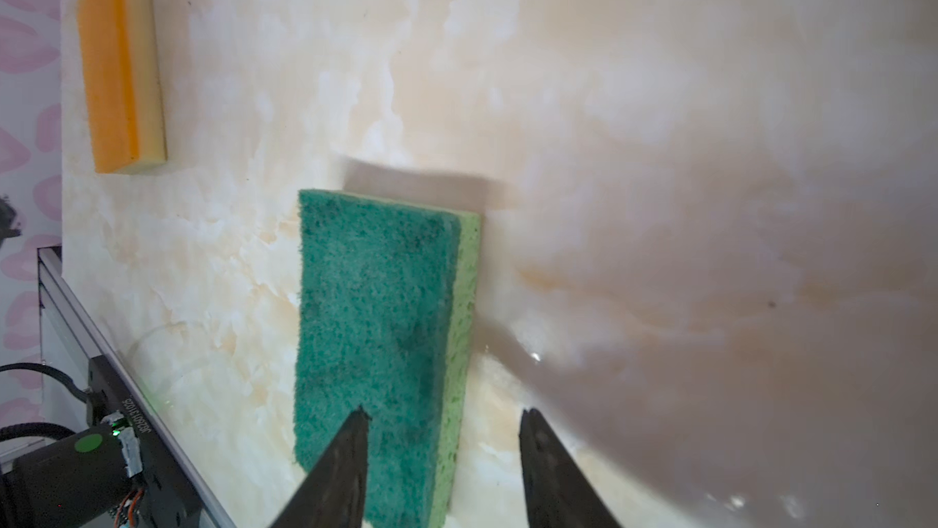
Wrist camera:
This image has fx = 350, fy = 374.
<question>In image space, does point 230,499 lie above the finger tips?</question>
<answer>No.</answer>
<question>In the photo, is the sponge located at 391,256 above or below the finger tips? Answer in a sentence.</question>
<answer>In the photo, the sponge located at 391,256 is above the finger tips.</answer>
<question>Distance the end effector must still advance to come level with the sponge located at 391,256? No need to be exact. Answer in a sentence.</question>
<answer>The forward offset of the sponge located at 391,256 from the gripper's fingertips along the gripper's pointing direction is 38mm.</answer>
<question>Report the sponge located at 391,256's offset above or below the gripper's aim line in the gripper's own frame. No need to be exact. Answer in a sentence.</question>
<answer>In the wrist camera image, the vertical offset of the sponge located at 391,256 from the gripper's pointing line is 29mm up.</answer>
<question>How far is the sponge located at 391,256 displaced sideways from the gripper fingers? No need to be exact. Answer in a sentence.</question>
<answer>In the left-right direction, the sponge located at 391,256 is displaced from the claw by 15mm left.</answer>
